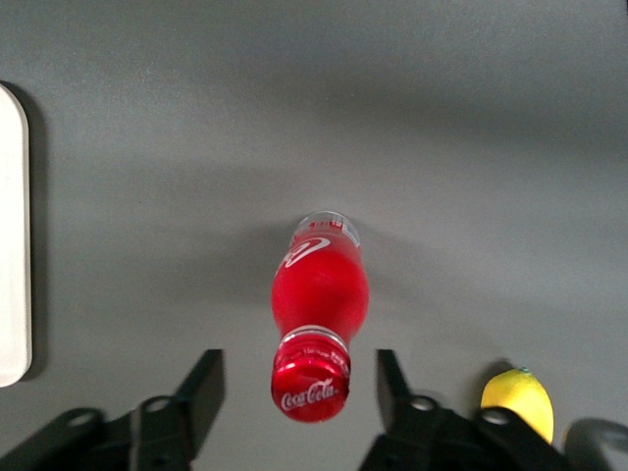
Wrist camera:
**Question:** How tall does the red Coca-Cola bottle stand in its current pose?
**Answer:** about 7.3 in

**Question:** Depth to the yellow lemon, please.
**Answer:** about 11.4 in

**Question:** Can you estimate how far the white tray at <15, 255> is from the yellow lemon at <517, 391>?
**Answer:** about 16.4 in

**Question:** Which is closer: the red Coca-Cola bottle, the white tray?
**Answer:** the red Coca-Cola bottle

